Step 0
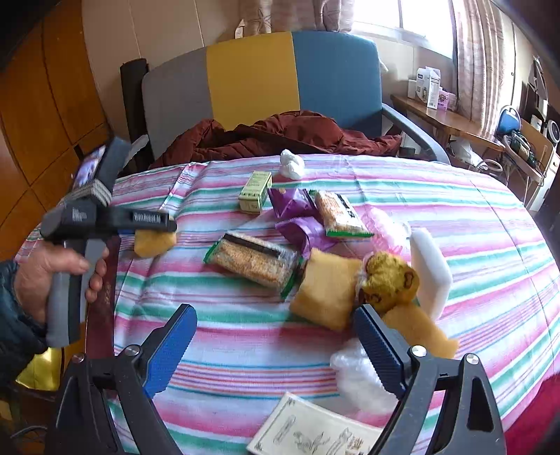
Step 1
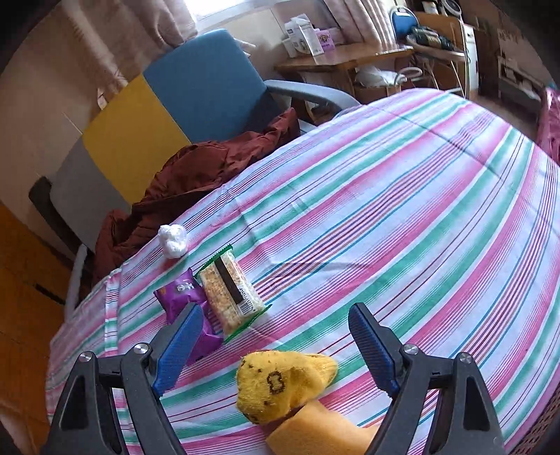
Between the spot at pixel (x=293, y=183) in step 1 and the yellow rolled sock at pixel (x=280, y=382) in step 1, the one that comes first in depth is the yellow rolled sock at pixel (x=280, y=382) in step 1.
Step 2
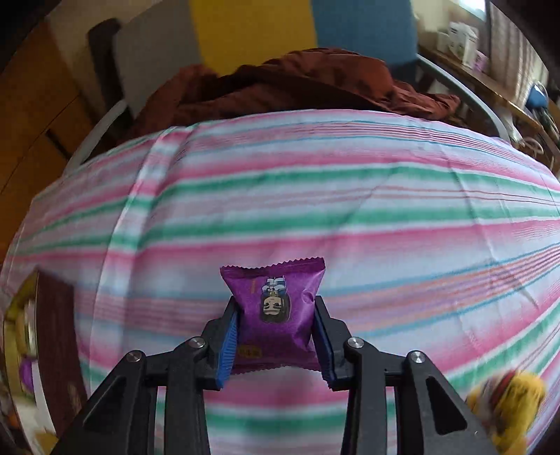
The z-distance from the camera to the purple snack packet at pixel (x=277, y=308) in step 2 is 9.8 centimetres.
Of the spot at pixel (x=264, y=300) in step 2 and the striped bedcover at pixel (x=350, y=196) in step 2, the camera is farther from the striped bedcover at pixel (x=350, y=196) in step 2.
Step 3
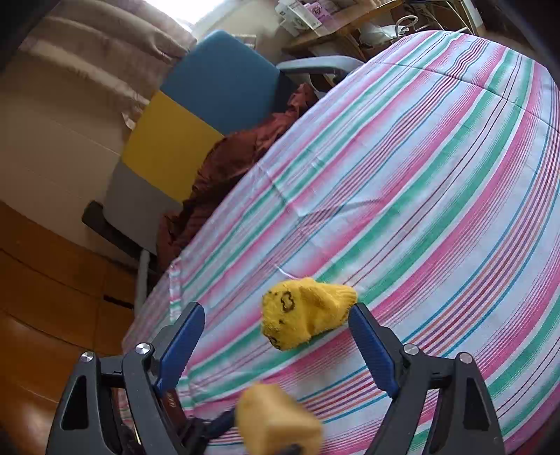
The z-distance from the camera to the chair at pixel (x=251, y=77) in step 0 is 69.6 centimetres.
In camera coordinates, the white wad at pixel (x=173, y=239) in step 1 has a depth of 29.8 centimetres.
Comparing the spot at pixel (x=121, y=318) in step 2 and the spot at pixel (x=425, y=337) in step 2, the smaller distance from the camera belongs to the spot at pixel (x=425, y=337) in step 2.
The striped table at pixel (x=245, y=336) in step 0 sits 19.9 centimetres from the camera.
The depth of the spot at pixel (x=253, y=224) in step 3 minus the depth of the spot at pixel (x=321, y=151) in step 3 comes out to 4.7 centimetres.
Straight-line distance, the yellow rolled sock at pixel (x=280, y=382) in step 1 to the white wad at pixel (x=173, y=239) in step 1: 25.8 centimetres.
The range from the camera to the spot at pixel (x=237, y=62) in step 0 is 65.6 centimetres.
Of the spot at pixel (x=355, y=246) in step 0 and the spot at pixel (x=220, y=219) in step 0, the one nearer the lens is the spot at pixel (x=355, y=246) in step 0.
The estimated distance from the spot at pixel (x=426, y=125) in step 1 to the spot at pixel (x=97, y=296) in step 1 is 77.8 centimetres.
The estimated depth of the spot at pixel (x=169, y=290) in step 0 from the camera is 23.8 centimetres.
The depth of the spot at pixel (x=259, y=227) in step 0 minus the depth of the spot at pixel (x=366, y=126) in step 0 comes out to -49.5 centimetres.
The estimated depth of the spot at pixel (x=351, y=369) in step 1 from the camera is 15.1 centimetres.
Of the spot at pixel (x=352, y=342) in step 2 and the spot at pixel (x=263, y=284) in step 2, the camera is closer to the spot at pixel (x=352, y=342) in step 2.
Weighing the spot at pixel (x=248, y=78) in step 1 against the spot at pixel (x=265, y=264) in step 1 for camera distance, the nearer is the spot at pixel (x=265, y=264) in step 1.
